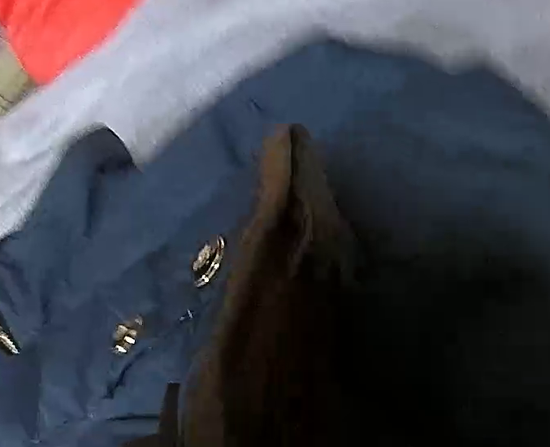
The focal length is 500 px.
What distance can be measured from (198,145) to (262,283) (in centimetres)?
11.9

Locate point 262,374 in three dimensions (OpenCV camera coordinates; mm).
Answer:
(-2, 31, 100)

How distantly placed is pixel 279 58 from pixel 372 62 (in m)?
0.046

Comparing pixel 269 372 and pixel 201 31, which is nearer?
pixel 269 372

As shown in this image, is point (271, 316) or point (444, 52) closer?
point (271, 316)

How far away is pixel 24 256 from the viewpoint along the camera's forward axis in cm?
25.4

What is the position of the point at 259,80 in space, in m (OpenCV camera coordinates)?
(-0.005, -0.058, 0.198)

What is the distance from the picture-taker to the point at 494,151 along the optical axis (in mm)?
116

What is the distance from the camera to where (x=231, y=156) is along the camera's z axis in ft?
0.649

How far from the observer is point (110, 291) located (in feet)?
0.717

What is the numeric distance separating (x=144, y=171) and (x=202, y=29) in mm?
165

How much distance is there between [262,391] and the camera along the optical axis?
9.9 cm

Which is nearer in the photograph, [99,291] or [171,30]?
[99,291]

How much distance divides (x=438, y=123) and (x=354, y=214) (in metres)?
0.035

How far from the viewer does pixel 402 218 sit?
123 mm

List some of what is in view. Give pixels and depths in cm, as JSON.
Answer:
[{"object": "jacket", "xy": [76, 345], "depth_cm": 21.1}]

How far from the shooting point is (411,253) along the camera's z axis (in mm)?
118

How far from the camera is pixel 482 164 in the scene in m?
0.116
